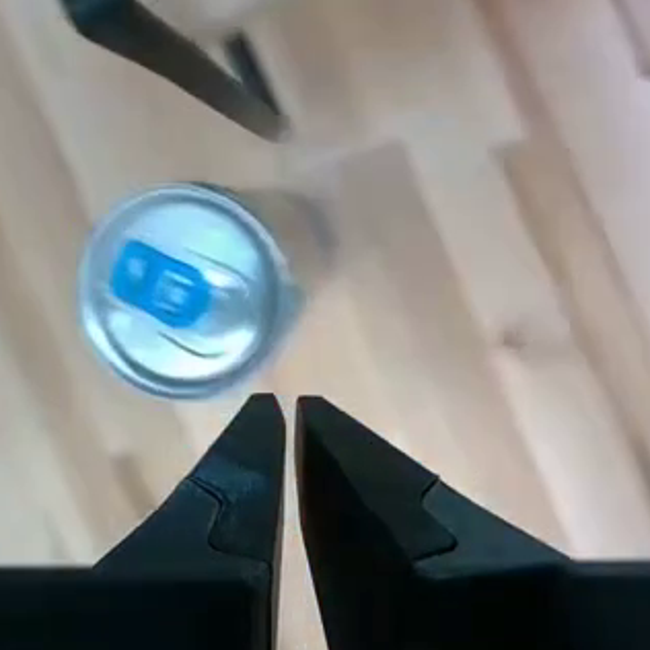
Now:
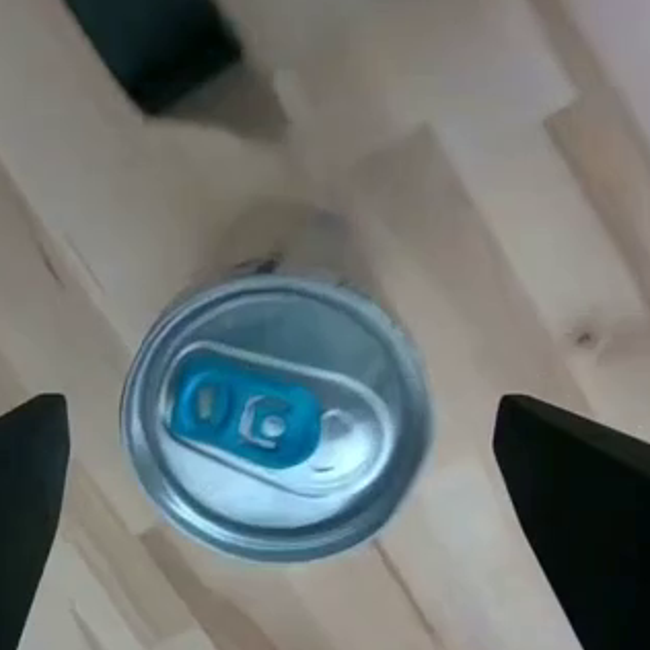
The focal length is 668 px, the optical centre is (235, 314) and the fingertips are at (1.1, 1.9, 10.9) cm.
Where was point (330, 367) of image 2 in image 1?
[222, 259]
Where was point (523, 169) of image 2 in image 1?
[474, 189]
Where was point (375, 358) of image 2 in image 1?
[254, 258]
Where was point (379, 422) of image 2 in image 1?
[250, 306]
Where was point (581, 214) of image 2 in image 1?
[519, 234]
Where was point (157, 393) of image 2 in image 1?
[105, 262]
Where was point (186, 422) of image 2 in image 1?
[121, 286]
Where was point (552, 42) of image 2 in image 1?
[510, 85]
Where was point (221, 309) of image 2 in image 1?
[157, 207]
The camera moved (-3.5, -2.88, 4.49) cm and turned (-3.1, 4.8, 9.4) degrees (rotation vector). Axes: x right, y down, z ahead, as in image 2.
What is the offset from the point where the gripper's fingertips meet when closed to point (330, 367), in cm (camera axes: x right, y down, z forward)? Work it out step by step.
Match in image 1: (222, 259)
Lens distortion: small
Corrected for the turn = (222, 259) rotated by (3.1, -4.8, -9.4) degrees = (154, 230)
Disparity in x = 154 - 330 = -176 px
Pixels from centre = 154 - 235 = -81 px
Depth = (focal length * move right - pixels from centre * move ahead) / disparity = (668 * (-3.5) - (-81) * 4.49) / (-176) = (-2338 - (-363.69)) / (-176) = -1974.31 / (-176) = 11.2 cm
Right of the camera = (x - centre x) * depth / focal length = (330 - 235) * 11.2 / 668 = 1.6 cm
Down from the camera = (y - centre y) * depth / focal length = (367 - 314) * 11.2 / 668 = 0.9 cm
From the fingertips = (right, down, depth) - fingertips = (1.6, 0.9, 11.2) - (1.1, 1.9, 10.9) = (0.5, -1.0, 0.3) cm
If I closed now, would that point be between the fingertips? maybe
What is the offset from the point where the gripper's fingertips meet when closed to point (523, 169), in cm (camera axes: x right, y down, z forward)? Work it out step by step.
Match in image 1: (474, 189)
Lens distortion: small
Corrected for the turn = (474, 189) rotated by (3.1, -4.8, -9.4) degrees = (389, 122)
Disparity in x = 389 - 523 = -134 px
Pixels from centre = 389 - 235 = 154 px
Depth = (focal length * move right - pixels from centre * move ahead) / disparity = (668 * (-3.5) - 154 * 4.49) / (-134) = (-2338 - 691.46) / (-134) = -3029.46 / (-134) = 22.6 cm
Right of the camera = (x - centre x) * depth / focal length = (523 - 235) * 22.6 / 668 = 9.7 cm
Down from the camera = (y - centre y) * depth / focal length = (169 - 314) * 22.6 / 668 = -4.9 cm
From the fingertips = (right, down, depth) - fingertips = (9.7, -4.9, 22.6) - (1.1, 1.9, 10.9) = (8.6, -6.8, 11.7) cm
If I closed now, would that point be between the fingertips? no
